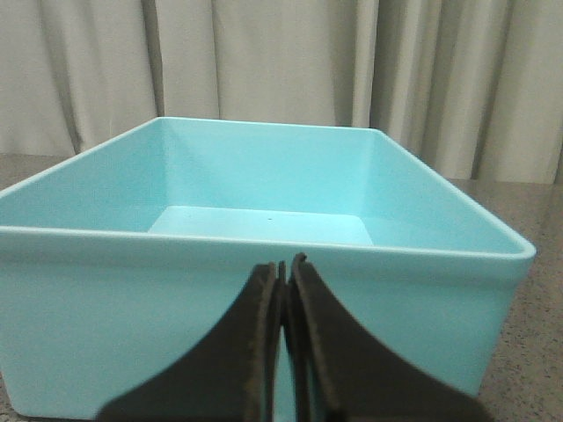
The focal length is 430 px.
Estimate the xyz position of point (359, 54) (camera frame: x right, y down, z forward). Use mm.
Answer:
(114, -203, 640)

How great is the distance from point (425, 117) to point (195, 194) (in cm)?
41.8

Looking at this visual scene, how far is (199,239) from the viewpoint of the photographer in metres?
0.169

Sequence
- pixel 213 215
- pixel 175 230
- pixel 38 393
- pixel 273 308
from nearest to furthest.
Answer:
pixel 273 308, pixel 38 393, pixel 175 230, pixel 213 215

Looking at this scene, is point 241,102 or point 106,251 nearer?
point 106,251

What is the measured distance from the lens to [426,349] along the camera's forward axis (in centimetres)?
18.8

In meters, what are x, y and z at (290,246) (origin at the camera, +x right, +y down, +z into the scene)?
(0.003, 0.022, 0.170)

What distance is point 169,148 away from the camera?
46.9cm

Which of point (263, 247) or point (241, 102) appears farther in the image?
point (241, 102)

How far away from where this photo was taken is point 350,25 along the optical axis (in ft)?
2.109

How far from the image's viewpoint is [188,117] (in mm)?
656

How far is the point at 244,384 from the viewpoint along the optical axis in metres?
0.063

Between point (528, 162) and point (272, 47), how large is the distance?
0.442 m

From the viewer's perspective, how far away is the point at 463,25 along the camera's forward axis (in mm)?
649

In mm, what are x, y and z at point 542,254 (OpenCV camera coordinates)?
(254, 62, 424)

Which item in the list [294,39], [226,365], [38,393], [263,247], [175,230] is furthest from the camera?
[294,39]

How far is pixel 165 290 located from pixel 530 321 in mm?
265

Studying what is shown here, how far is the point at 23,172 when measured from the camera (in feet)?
1.941

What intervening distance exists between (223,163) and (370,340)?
40.9cm

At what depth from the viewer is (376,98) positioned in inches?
26.96

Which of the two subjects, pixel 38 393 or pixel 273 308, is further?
pixel 38 393

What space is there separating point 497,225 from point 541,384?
0.116 m

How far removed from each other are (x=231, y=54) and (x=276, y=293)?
58.4 centimetres
